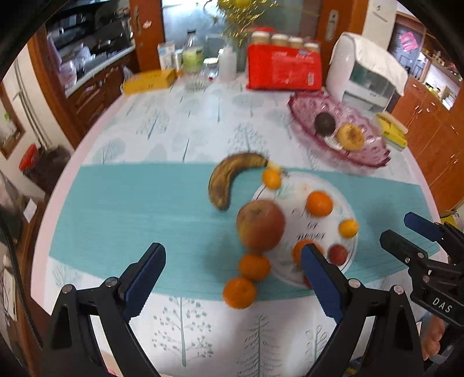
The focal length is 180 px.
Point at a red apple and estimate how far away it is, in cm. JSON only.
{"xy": [260, 219], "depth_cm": 20.8}
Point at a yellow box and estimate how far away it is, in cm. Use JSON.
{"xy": [152, 80], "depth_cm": 46.9}
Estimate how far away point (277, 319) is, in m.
0.19
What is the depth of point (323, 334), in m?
0.17
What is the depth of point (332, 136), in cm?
38.5
